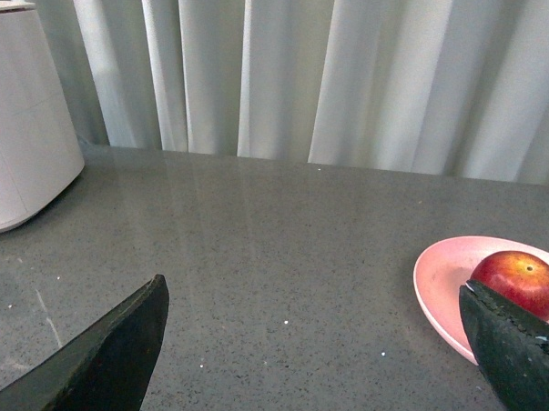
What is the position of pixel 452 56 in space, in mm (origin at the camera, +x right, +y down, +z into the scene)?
(292, -244, 594)

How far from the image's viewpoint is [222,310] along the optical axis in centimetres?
40.6

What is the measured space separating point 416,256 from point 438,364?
0.17 meters

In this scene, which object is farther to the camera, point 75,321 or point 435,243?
point 435,243

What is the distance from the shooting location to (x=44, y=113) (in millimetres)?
563

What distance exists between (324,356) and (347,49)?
0.49 m

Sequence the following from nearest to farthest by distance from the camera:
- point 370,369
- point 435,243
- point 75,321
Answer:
point 370,369 → point 75,321 → point 435,243

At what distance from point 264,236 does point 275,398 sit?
24.9 cm

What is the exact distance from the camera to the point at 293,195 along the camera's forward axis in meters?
0.64

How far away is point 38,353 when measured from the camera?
35.8 centimetres

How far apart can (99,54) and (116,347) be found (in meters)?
0.77

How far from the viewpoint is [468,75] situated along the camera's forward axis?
1.989 feet

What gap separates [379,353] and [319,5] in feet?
1.79

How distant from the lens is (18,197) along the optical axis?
0.52m

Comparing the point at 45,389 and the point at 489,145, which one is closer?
the point at 45,389

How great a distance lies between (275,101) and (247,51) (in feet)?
0.34

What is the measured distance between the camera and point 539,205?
60.7 centimetres

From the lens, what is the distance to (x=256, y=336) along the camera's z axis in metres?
0.37

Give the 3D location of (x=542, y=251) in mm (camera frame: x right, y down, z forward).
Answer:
(342, 59, 456)

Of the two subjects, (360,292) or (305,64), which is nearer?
(360,292)

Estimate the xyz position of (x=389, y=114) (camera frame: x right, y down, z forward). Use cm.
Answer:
(21.2, -16.9, 67.1)

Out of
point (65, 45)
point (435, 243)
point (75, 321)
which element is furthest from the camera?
point (65, 45)

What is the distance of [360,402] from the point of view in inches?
12.28
